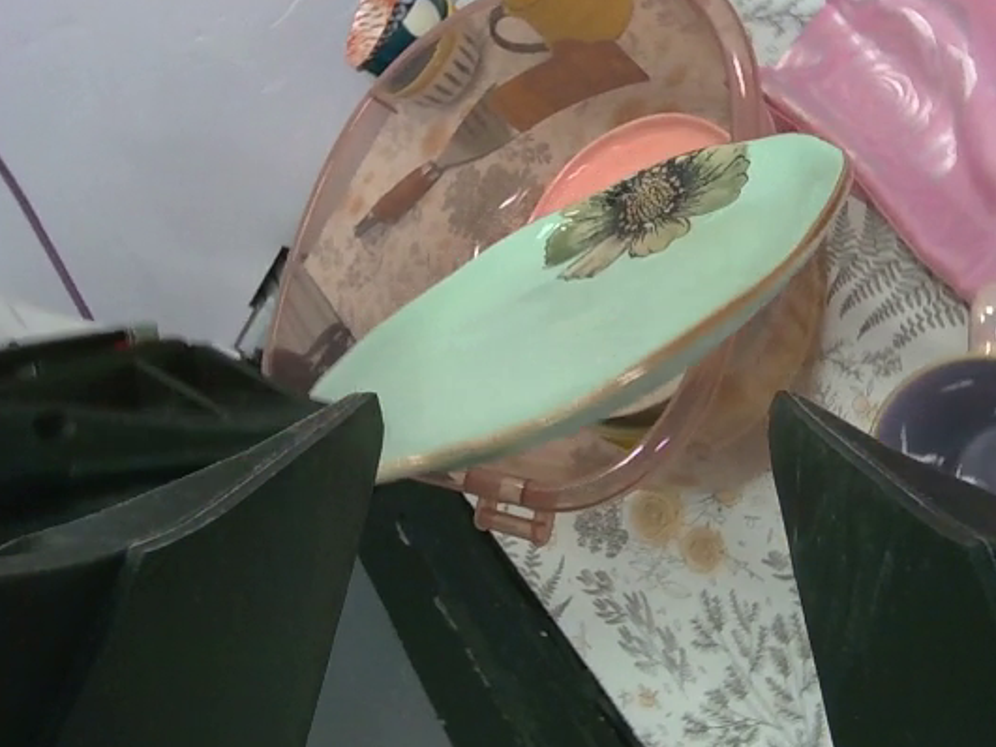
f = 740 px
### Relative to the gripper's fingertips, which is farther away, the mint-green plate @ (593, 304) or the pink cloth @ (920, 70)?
The pink cloth

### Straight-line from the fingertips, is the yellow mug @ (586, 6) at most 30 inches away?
Yes

